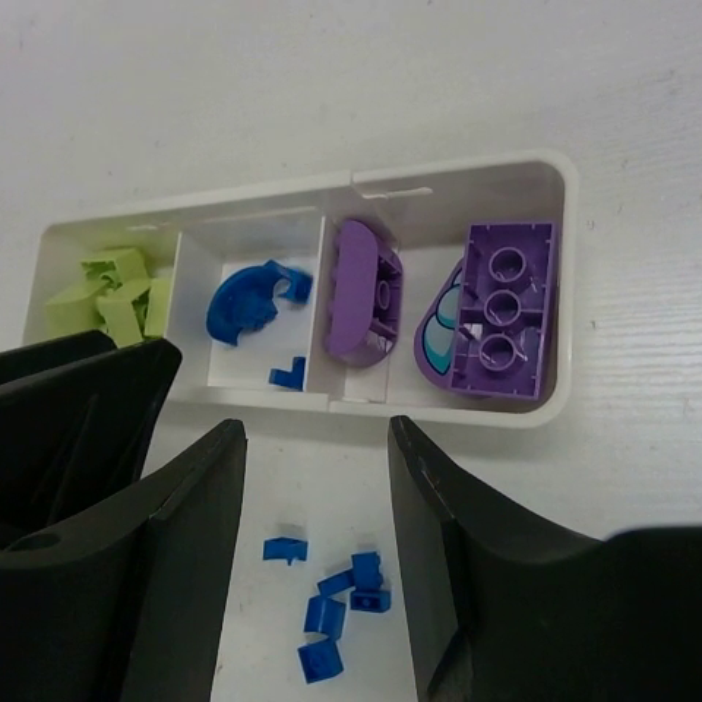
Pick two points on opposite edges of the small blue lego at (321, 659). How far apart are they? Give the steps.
Actual size ≈ 1.8 cm
Endpoints: (301, 666), (338, 655)
Size in pixels = √((338 - 301)² + (666 - 655)²) = 39 px
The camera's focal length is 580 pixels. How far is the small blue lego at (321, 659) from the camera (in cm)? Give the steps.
Depth = focal length · actual size / size in pixels = 580 · 1.8 / 39 = 26.8 cm
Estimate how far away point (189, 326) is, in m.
0.308
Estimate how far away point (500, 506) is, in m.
0.087
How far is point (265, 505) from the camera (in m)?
0.299
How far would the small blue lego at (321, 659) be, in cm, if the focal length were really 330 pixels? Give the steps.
Depth = focal length · actual size / size in pixels = 330 · 1.8 / 39 = 15.2 cm
